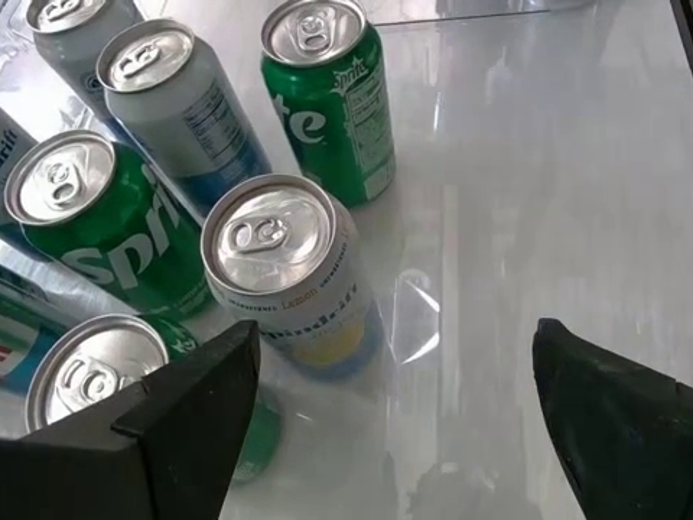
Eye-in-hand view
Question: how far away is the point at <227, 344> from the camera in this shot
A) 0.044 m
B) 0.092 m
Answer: B) 0.092 m

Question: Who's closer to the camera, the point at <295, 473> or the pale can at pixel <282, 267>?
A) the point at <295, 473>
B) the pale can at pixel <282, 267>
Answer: B) the pale can at pixel <282, 267>

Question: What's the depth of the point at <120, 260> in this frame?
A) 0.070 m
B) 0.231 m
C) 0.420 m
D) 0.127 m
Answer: B) 0.231 m

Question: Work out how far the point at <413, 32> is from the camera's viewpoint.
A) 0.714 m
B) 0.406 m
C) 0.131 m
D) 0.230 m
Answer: B) 0.406 m

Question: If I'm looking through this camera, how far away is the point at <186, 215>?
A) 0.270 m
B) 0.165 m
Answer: A) 0.270 m

